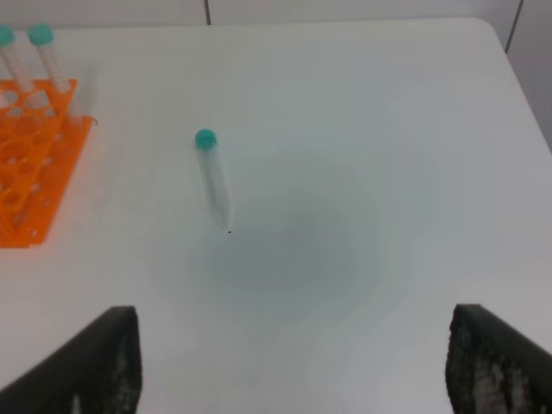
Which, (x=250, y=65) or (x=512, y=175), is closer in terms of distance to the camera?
(x=512, y=175)

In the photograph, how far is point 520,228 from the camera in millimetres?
445

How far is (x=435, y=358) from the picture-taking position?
375 millimetres

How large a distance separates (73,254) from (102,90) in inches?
9.08

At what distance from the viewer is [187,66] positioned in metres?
0.624

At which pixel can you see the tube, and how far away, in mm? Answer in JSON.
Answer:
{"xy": [213, 179], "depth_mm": 499}

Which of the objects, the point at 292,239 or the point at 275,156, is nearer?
the point at 292,239

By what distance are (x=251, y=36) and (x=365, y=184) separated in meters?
0.283

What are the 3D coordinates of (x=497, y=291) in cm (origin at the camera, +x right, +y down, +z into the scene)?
(17.3, 6.3, 40.8)

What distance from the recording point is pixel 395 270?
42.4cm

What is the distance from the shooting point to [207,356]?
1.259 ft

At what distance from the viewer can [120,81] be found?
0.610m

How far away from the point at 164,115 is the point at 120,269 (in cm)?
20.1

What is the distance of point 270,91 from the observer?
1.920 ft

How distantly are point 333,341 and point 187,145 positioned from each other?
10.12 inches

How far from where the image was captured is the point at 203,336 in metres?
0.394

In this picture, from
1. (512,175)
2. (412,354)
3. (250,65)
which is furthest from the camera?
(250,65)

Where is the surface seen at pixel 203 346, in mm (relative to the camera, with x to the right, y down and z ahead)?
(-53, 102, 389)
